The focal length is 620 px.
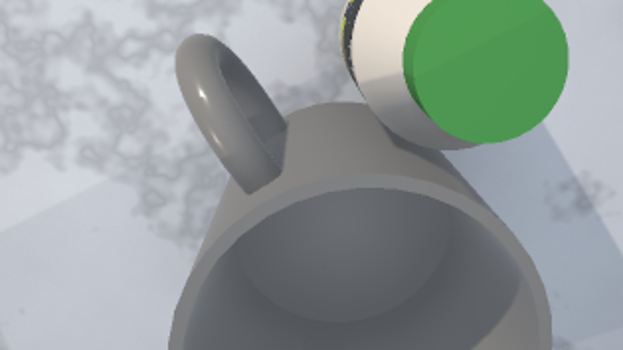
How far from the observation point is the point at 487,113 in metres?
0.115

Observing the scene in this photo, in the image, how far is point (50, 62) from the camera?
0.681 ft

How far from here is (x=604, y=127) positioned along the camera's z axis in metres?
0.215

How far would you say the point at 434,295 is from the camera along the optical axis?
21.5 cm

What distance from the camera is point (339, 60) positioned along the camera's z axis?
208 millimetres

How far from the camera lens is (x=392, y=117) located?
14.1 centimetres

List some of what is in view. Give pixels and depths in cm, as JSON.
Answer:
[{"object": "mug", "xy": [356, 281], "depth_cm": 22.6}, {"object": "bottle", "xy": [453, 50], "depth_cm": 11.2}]

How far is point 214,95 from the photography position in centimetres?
13.5
